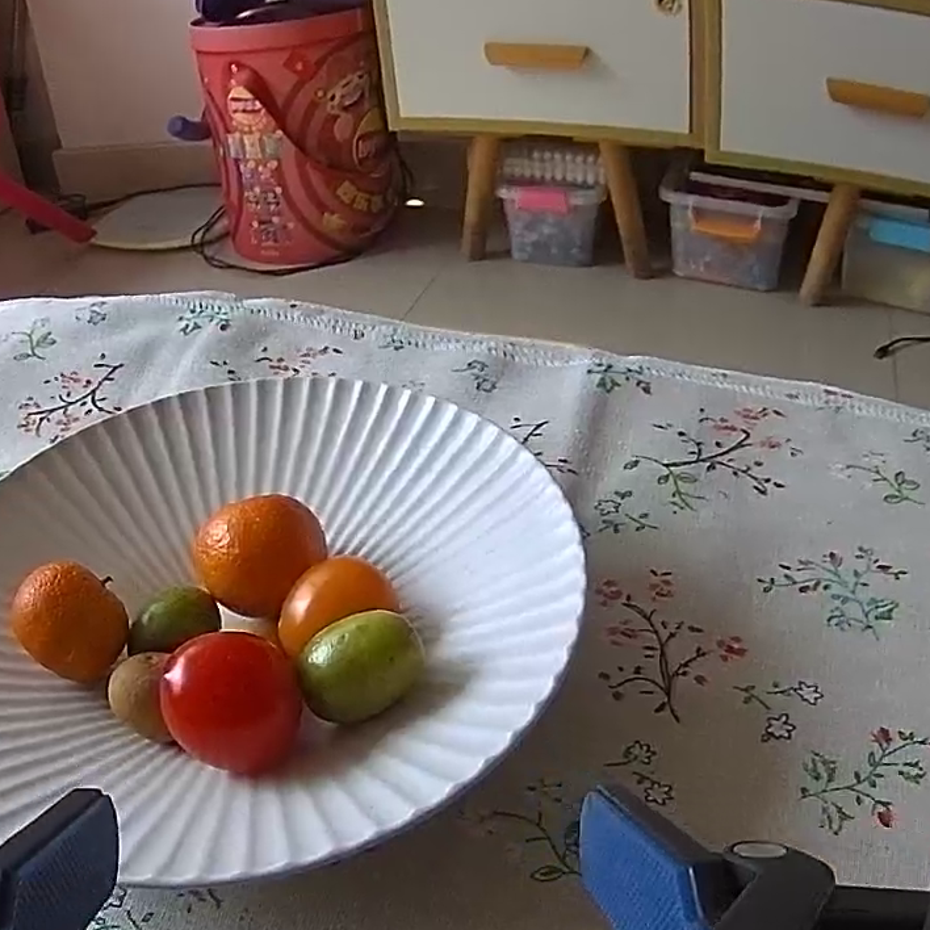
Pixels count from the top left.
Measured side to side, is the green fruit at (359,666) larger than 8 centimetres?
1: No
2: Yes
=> 1
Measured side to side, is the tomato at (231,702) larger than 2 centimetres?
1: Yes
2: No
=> 1
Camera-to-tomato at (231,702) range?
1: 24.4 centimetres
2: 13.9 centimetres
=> 1
